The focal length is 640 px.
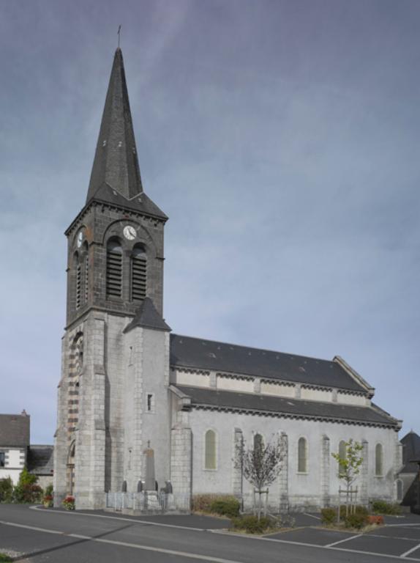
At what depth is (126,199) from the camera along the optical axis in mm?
46312

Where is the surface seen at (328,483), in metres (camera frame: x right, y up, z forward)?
(8.40, -14.25, 45.16)

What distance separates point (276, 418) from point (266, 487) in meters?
4.65

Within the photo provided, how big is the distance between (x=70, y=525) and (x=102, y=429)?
13.4m

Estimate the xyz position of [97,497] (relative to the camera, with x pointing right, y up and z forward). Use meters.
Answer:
(-6.77, -13.00, 38.53)

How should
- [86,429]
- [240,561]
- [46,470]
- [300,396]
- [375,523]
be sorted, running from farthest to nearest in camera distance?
1. [46,470]
2. [300,396]
3. [86,429]
4. [375,523]
5. [240,561]

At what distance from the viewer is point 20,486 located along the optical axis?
51.1 m

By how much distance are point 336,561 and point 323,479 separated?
89.1ft

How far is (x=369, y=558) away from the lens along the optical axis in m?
19.7

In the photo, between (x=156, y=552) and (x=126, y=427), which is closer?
(x=156, y=552)

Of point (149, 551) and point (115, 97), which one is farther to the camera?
point (115, 97)

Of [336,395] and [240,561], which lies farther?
[336,395]

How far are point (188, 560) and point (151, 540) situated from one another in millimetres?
4734

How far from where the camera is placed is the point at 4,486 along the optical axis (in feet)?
168

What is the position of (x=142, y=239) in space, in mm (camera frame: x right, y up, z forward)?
(-4900, 3046, 46250)

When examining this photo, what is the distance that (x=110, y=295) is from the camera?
43.7 m

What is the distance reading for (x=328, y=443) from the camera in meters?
45.9

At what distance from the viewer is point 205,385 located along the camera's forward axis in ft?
146

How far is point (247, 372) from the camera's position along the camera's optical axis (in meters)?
46.9

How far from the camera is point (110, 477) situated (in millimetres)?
40000

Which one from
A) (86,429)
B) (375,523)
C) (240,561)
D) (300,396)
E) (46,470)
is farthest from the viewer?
(46,470)

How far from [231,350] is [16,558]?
109 ft

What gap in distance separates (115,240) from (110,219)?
1.54m
